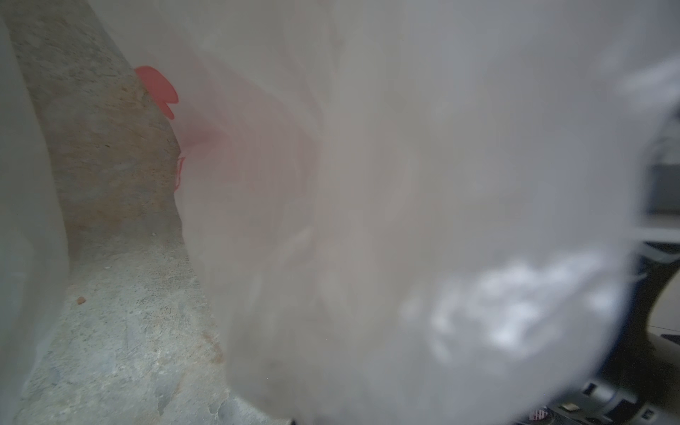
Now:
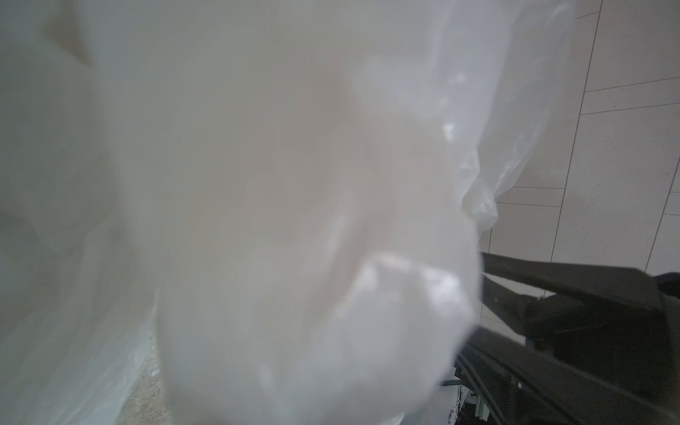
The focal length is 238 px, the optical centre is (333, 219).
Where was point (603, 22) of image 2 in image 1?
out of view
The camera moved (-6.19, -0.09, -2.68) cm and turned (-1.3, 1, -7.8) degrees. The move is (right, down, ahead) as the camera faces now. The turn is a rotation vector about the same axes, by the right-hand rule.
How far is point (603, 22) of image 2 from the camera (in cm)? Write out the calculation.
In image 1: out of view, so can't triangulate
Estimated depth: about 42.3 cm
